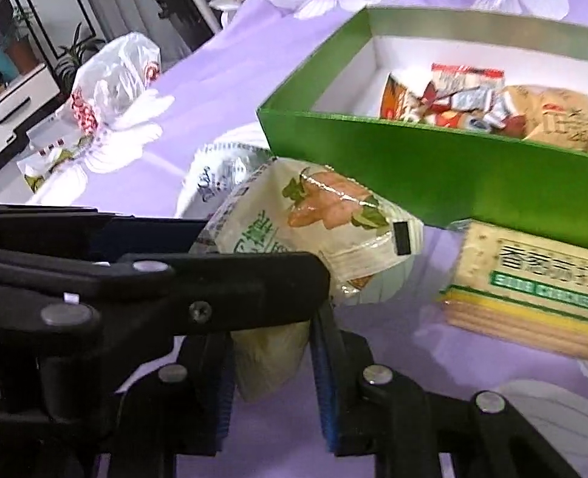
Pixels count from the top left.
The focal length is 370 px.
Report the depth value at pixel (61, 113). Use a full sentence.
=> Seen from the camera, pixel (61, 113) lies at a depth of 82.5 cm.
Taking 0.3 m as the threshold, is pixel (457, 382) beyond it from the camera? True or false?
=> False.
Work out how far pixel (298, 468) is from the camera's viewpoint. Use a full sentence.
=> In this image, the depth of pixel (298, 468) is roughly 13.8 cm.
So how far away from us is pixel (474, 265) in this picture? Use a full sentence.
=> Pixel (474, 265) sits 16.9 cm from the camera.
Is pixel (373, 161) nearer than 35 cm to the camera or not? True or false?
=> True.
